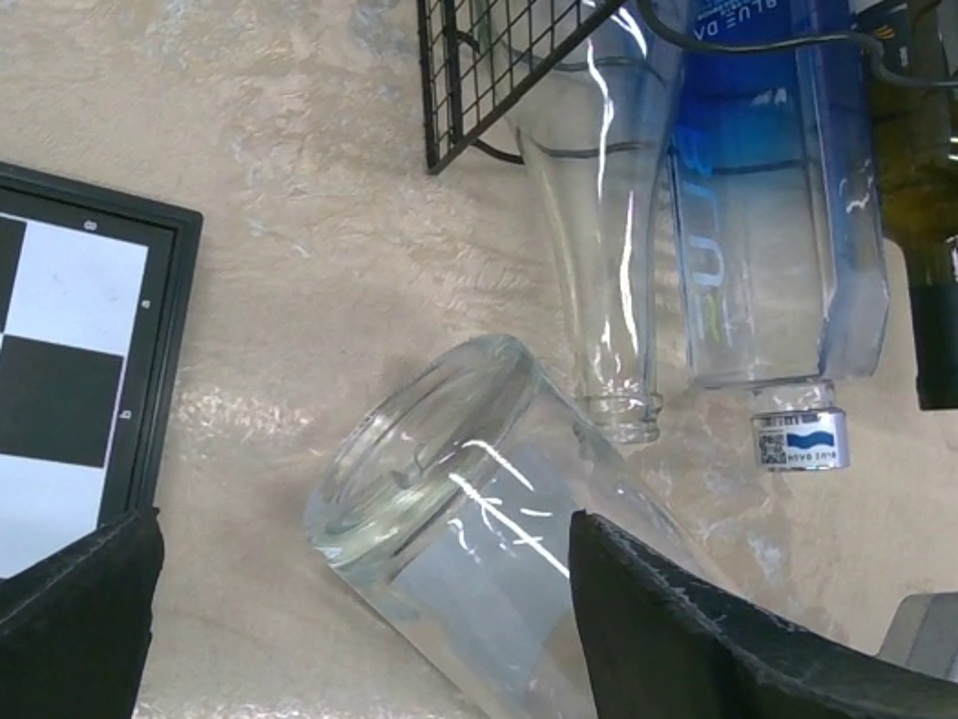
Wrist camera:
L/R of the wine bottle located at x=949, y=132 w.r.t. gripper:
right
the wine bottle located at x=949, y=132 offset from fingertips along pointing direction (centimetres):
21.7
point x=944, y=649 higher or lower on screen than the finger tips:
lower
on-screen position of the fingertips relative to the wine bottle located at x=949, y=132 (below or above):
below
